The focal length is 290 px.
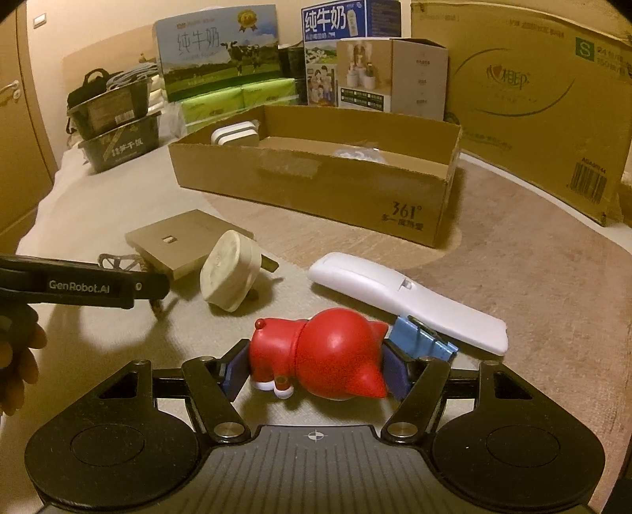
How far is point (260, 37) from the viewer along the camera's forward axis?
1.618 ft

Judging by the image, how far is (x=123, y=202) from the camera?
0.351 m

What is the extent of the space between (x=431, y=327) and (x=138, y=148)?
0.646m

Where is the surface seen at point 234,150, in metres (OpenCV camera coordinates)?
(-0.083, -0.125, 0.275)

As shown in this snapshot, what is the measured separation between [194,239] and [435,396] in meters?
0.218

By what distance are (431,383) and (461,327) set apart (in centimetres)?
10.6

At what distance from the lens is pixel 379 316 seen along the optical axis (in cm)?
19.3

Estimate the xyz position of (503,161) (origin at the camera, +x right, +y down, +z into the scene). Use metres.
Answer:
(0.294, -0.178, 0.374)

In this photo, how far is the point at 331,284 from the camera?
0.645ft

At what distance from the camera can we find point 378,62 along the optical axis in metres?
0.331

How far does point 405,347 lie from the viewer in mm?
164

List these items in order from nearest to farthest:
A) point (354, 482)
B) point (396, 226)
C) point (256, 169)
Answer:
point (354, 482)
point (396, 226)
point (256, 169)

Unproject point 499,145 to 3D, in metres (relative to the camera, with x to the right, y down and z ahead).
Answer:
(0.286, -0.200, 0.366)

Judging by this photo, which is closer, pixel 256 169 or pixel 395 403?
pixel 395 403

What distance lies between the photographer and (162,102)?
564mm

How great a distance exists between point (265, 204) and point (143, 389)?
0.262 m

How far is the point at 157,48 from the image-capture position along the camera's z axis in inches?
15.94

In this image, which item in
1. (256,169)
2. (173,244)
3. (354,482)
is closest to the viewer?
(354,482)

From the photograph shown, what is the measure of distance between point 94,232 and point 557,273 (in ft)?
1.722

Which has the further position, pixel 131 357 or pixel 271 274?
pixel 271 274

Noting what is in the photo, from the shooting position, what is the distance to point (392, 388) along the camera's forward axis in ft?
0.348

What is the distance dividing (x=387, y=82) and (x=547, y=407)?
41.6 cm

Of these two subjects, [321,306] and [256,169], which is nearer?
[321,306]
